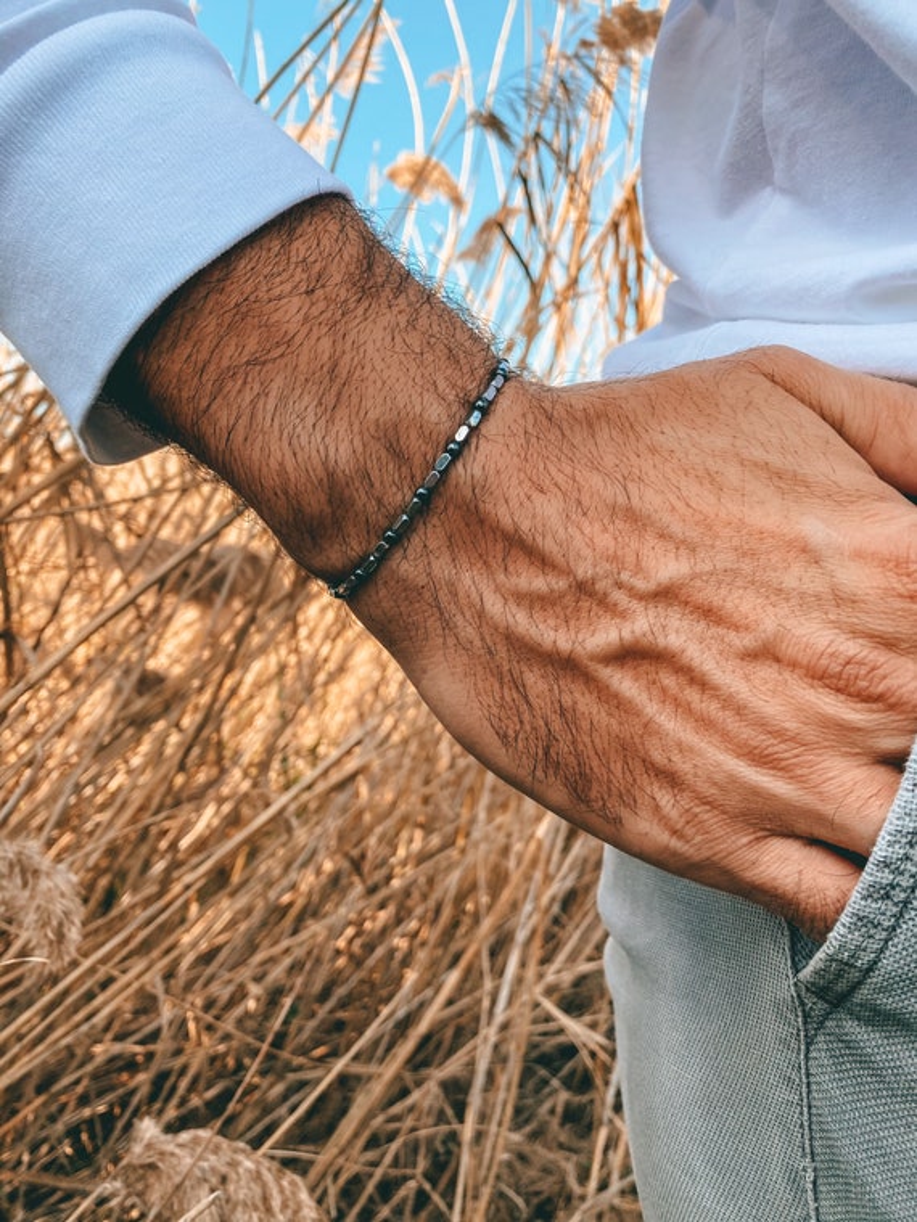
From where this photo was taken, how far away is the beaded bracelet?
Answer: 33.1 cm
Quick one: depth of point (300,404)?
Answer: 32.7 cm
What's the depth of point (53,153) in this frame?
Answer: 32.2 cm
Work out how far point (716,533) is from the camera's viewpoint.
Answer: 32.3 cm
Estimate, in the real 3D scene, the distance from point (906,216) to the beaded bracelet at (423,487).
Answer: 13.8 cm
